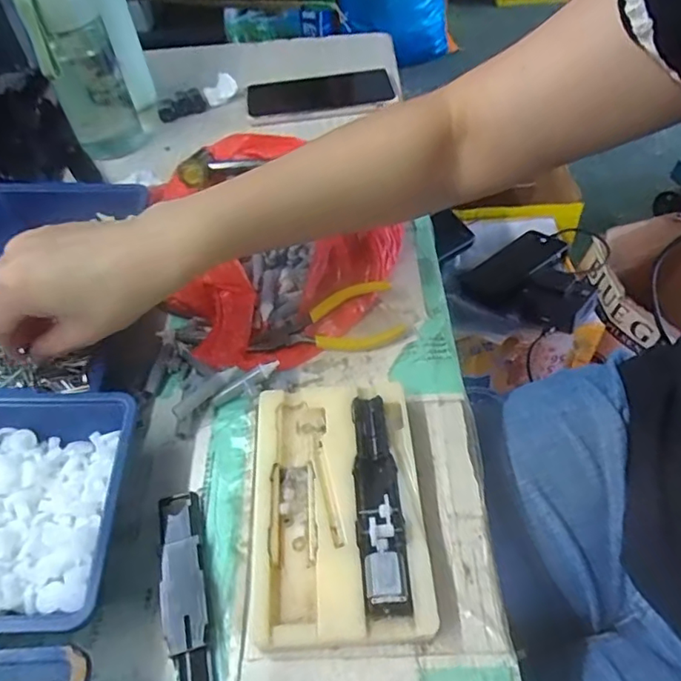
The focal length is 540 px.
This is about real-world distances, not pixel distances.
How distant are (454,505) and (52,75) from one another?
475mm

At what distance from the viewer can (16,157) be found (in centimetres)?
51.1

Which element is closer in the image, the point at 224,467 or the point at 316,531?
the point at 316,531

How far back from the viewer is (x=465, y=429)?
1.113 feet

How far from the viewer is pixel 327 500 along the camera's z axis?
0.973 ft

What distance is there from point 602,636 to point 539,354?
1.461 feet

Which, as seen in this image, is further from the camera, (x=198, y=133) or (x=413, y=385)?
(x=198, y=133)

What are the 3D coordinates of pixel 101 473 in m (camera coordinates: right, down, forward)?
(-0.130, 0.073, 0.297)

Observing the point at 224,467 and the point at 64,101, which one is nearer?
the point at 224,467

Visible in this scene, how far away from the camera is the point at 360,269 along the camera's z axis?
1.333ft

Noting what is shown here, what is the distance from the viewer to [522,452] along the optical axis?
37.1 cm

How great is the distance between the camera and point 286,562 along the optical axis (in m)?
0.29

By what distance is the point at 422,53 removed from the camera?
200.7 centimetres

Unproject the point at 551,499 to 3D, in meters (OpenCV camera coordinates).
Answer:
(0.136, 0.102, 0.355)

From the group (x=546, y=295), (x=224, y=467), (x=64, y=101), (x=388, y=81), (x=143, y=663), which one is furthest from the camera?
(x=546, y=295)

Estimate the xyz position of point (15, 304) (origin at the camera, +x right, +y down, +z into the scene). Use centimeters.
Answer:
(-17.1, -1.9, 28.3)

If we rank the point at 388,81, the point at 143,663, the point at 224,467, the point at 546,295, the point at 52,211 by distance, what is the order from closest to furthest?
the point at 143,663 < the point at 224,467 < the point at 52,211 < the point at 388,81 < the point at 546,295

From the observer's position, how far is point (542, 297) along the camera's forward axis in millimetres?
729

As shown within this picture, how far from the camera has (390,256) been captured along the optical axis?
0.42 meters

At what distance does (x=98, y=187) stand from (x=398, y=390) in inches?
11.86

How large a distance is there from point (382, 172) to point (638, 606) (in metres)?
0.31

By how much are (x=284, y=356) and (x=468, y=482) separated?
145 millimetres

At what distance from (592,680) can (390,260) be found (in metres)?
0.30
